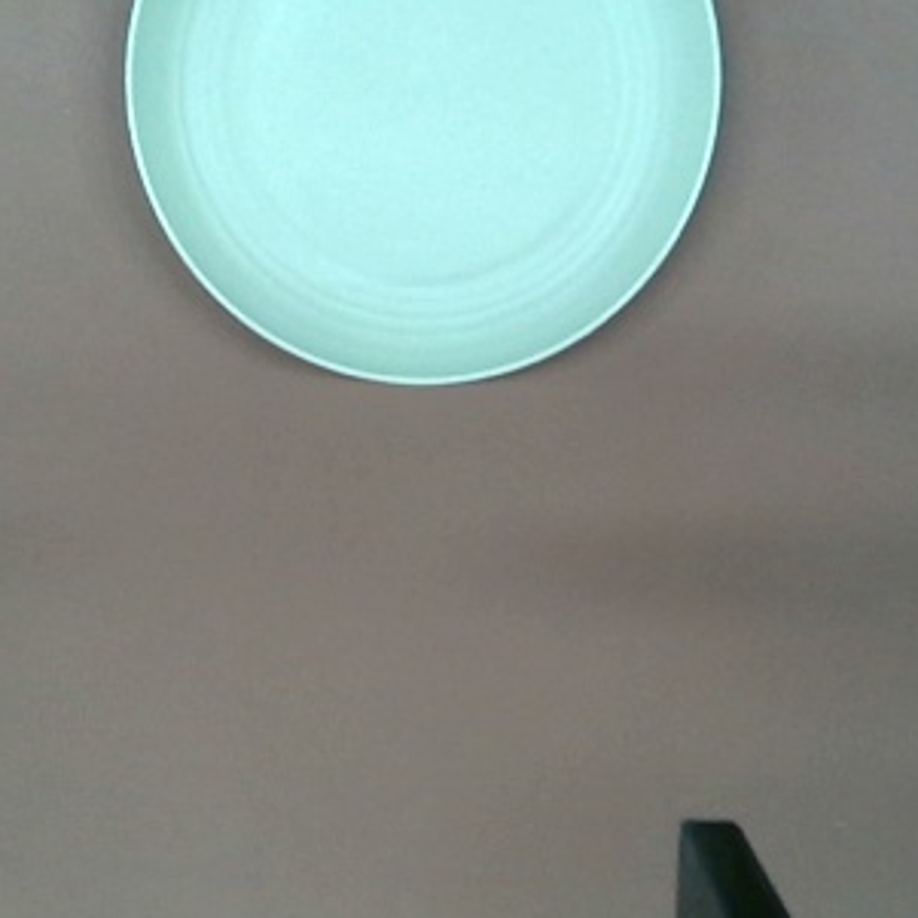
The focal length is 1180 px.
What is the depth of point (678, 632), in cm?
52.2
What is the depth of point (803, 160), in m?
0.474
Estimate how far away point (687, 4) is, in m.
0.445
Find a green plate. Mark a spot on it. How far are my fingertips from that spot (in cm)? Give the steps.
Where the fingertips would meet: pixel (341, 846), depth ≈ 16.4 cm
Green plate: pixel (419, 77), depth ≈ 46.6 cm
Forward = object depth − fingertip depth = 46.6 − 16.4 = 30.2 cm
Right of the fingertips ≈ 1.1 cm
Down from the fingertips ≈ -19.3 cm
Total distance = √(forward² + right² + down²) = √(30.2² + 1.1² + (-19.3)²) = 35.9 cm
